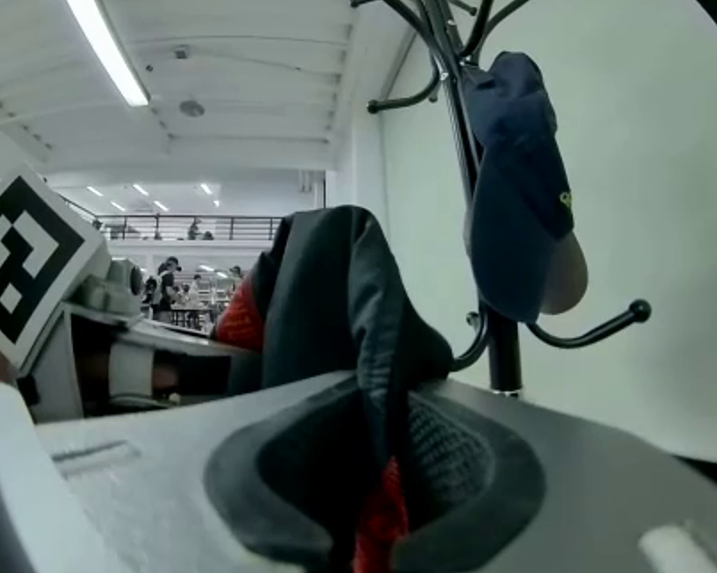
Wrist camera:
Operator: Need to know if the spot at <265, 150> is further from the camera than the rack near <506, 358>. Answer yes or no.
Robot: yes
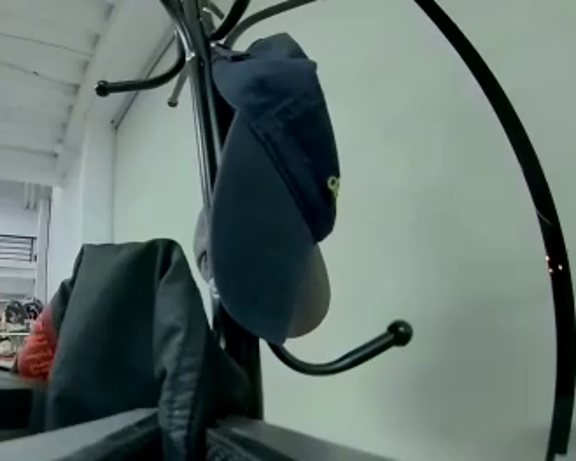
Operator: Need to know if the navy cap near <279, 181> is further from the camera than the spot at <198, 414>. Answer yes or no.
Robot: yes
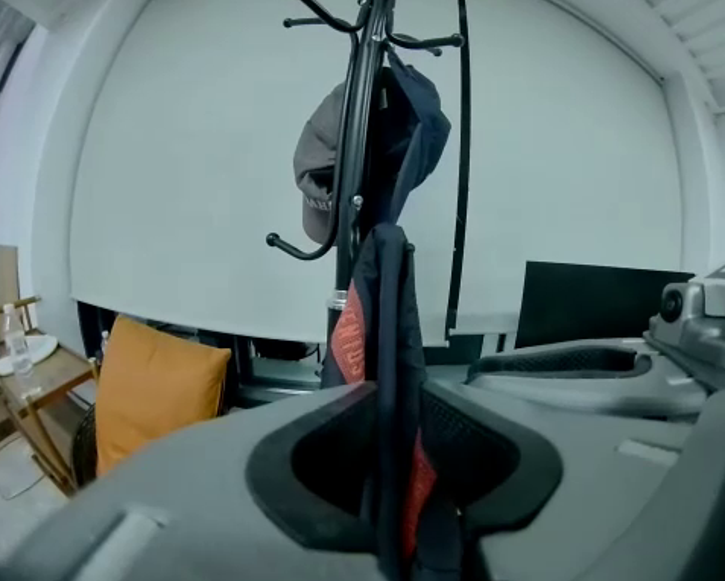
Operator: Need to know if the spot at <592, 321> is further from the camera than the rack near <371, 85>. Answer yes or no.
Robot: yes
